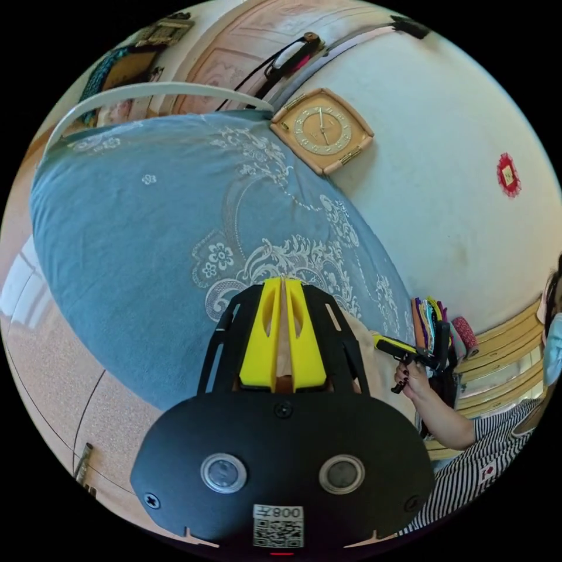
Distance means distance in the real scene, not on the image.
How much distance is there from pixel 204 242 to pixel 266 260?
0.493 feet

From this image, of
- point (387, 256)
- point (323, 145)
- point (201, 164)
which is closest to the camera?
point (201, 164)

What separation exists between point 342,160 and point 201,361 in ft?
3.902

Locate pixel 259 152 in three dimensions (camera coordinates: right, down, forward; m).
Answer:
(-0.109, -0.589, 0.574)

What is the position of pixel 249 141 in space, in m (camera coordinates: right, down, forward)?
(-0.160, -0.662, 0.563)

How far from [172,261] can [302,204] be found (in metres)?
0.537

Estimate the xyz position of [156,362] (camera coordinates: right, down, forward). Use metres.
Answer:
(-0.192, 0.112, 0.187)

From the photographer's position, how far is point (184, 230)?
0.931ft

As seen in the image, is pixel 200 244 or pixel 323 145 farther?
pixel 323 145

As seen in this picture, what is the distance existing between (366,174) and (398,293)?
0.915 metres

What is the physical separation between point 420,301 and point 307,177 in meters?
1.501

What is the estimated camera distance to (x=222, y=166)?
1.341 feet

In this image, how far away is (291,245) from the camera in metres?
0.477

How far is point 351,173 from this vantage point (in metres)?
0.974

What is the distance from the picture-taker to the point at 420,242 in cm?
107.0

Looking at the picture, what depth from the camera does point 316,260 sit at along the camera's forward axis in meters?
0.533

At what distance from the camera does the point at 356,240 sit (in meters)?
0.844

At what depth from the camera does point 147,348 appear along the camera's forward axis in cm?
18.6

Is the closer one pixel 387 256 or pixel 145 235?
pixel 145 235

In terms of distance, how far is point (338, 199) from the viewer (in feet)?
3.047

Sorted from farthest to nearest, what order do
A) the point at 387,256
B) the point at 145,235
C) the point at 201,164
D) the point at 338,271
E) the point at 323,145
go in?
the point at 387,256 → the point at 323,145 → the point at 338,271 → the point at 201,164 → the point at 145,235

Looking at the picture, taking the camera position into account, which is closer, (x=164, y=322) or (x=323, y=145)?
(x=164, y=322)

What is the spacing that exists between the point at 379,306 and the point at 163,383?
0.877m
